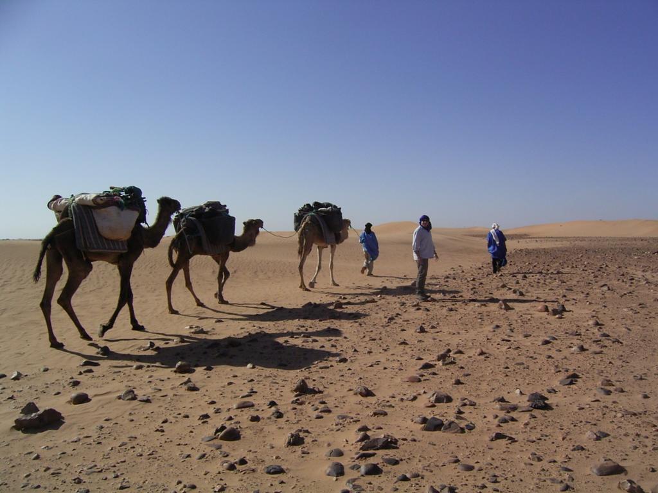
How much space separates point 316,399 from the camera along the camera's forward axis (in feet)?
18.0

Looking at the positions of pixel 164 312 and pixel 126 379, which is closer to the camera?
pixel 126 379

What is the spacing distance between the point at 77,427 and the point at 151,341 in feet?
11.2

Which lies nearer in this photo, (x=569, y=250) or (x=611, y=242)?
(x=569, y=250)

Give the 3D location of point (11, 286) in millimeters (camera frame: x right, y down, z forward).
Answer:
(-9433, 1195, 15133)

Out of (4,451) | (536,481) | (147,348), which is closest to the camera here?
(536,481)

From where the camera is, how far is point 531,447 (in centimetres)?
410

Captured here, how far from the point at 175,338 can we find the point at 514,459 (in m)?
6.52

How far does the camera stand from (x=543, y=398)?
500 cm

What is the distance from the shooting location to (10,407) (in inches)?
227

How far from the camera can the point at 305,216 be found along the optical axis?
14914 mm

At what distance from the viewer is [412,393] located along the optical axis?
551 centimetres

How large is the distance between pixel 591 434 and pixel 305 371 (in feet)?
11.4

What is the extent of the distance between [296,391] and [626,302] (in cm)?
769

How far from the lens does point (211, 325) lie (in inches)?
397

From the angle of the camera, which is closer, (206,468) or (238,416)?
(206,468)

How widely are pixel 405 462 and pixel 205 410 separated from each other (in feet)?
7.68

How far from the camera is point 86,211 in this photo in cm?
836

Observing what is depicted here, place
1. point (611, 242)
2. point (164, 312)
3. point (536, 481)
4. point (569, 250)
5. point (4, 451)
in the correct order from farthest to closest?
point (611, 242) > point (569, 250) > point (164, 312) > point (4, 451) > point (536, 481)

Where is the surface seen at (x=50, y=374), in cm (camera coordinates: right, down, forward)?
(-384, 177, 701)

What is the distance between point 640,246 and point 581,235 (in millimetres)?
22359

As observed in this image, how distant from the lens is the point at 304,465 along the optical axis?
4.02 m

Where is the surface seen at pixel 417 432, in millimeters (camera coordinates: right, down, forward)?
(781, 1650, 4496)
